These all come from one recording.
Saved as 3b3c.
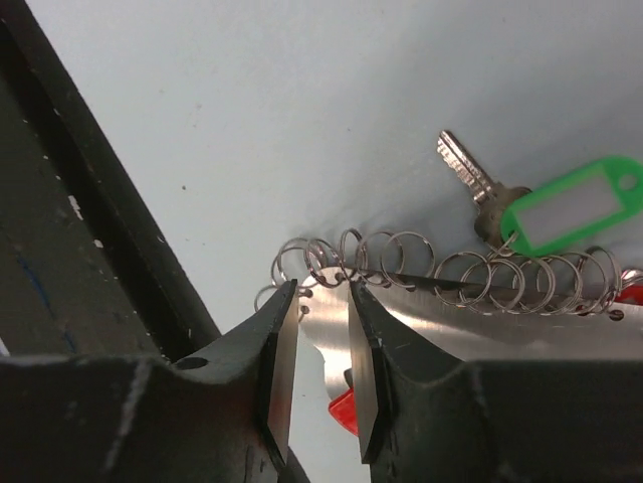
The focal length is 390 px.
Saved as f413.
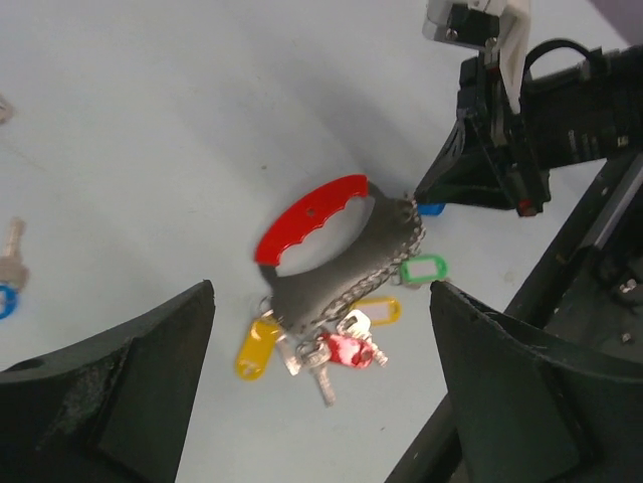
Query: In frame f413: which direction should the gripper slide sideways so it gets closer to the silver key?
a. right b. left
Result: b
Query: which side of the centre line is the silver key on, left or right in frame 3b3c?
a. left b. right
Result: b
